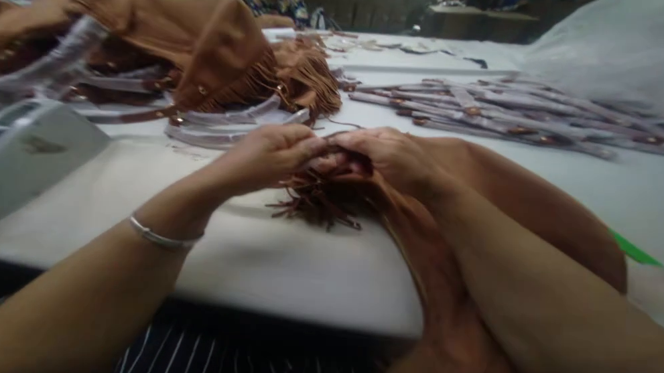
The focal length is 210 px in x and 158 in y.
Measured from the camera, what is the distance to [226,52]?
1.120 feet

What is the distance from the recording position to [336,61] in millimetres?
782

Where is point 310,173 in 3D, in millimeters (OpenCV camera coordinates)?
(-28, -24, 276)

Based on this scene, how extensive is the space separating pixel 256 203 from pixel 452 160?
27.8 cm

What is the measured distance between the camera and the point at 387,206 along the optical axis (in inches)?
10.98

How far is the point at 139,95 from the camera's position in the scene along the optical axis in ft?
1.520

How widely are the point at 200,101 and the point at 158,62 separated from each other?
0.599ft

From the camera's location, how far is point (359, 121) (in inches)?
18.52

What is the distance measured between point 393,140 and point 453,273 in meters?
0.181

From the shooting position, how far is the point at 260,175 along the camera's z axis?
0.168 m

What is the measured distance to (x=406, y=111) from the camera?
49.6 centimetres

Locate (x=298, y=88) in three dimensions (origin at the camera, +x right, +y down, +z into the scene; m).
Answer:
(-0.076, -0.293, 0.445)

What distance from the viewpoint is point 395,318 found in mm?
231

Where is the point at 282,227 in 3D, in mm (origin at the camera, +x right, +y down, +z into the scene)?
(-62, 67, 267)

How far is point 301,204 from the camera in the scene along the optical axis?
29.0 centimetres

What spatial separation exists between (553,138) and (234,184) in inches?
24.71
